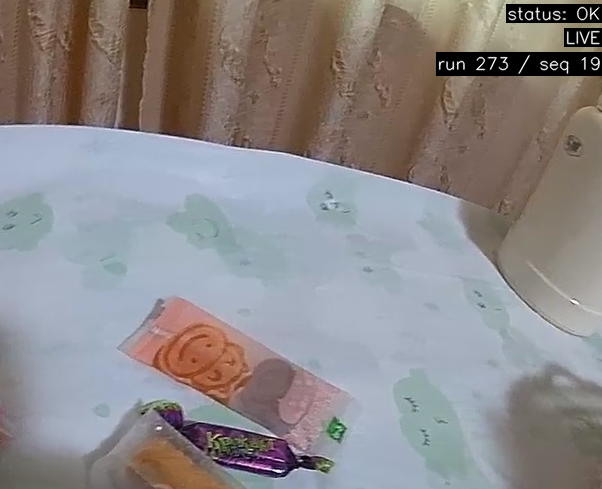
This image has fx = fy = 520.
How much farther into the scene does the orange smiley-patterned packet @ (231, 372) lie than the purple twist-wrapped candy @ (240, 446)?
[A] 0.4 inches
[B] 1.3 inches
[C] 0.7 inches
[B]
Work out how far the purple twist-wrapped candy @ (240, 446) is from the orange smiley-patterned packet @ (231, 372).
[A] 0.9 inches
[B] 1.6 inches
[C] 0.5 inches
[B]
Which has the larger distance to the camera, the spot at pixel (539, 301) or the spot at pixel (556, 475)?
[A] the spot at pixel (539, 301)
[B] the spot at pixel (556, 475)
[A]
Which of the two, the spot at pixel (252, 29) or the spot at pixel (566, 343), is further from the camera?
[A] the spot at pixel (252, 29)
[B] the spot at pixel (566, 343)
[A]
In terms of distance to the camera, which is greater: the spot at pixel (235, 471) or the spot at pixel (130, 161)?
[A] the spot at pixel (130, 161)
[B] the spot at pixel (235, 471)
[A]
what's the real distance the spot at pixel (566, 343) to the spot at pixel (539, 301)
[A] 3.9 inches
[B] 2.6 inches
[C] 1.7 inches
[C]
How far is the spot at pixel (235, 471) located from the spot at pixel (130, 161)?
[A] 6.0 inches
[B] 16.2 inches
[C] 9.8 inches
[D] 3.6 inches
[C]
